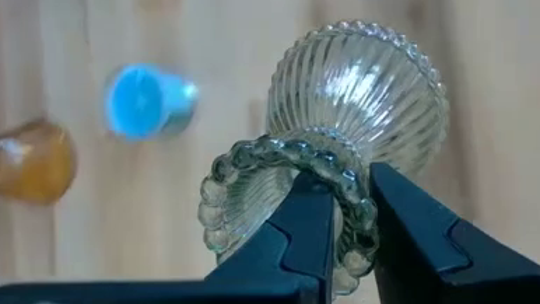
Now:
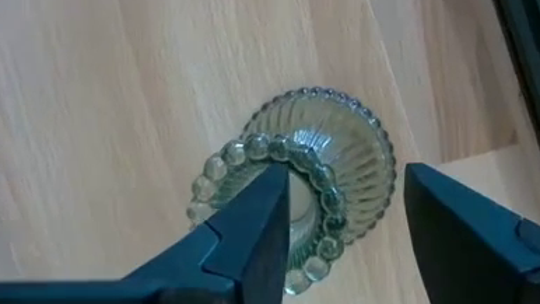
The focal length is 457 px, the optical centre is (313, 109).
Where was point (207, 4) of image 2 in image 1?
out of view
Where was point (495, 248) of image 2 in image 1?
on the gripper
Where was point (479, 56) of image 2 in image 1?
out of view
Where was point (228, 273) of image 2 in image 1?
on the gripper
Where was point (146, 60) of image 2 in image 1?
out of view
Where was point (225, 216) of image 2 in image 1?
on the gripper
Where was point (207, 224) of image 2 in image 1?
on the gripper
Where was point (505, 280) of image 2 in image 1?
on the gripper
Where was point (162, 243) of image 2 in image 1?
out of view
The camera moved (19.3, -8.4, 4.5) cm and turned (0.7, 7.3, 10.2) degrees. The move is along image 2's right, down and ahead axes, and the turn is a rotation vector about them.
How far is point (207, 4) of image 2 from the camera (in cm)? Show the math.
Same point in image 1: out of view, so can't triangulate
Depth by eye ≈ 20.4 cm
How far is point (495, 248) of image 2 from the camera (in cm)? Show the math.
Same point in image 1: it moves with the camera, so can't triangulate
Depth by eye ≈ 6.6 cm
